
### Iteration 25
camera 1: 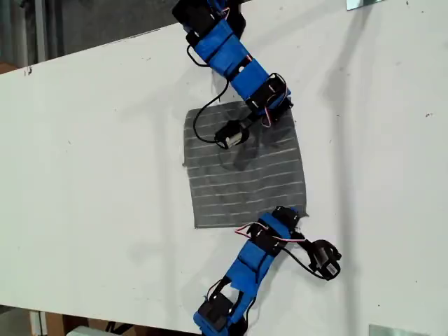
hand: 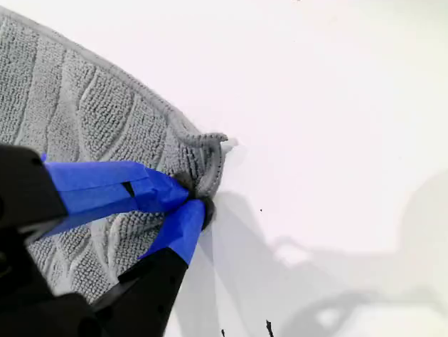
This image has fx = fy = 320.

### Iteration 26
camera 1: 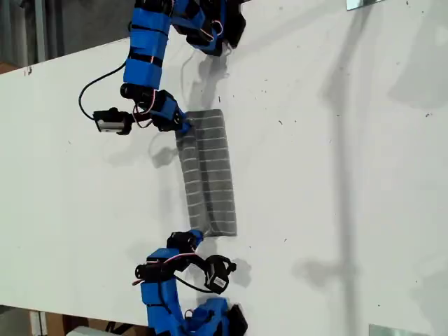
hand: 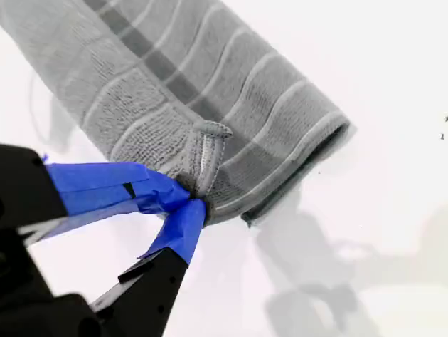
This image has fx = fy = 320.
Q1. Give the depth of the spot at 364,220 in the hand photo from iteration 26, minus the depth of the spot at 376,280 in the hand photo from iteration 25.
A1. 4.0 centimeters

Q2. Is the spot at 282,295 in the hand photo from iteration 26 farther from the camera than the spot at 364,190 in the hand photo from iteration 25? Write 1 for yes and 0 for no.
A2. 1

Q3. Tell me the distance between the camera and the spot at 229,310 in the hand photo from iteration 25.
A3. 14.1 centimeters

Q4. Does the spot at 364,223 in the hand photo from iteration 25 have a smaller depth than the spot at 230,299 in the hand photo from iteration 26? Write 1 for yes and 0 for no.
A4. 1

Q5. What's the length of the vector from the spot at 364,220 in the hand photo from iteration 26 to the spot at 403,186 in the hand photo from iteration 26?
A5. 2.5 centimeters

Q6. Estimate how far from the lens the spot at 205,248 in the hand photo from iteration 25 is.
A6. 14.6 centimeters

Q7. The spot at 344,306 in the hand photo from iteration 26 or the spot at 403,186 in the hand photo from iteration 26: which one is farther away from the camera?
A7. the spot at 344,306 in the hand photo from iteration 26

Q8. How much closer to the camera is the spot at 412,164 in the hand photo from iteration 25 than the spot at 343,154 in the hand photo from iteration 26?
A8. 4.7 centimeters

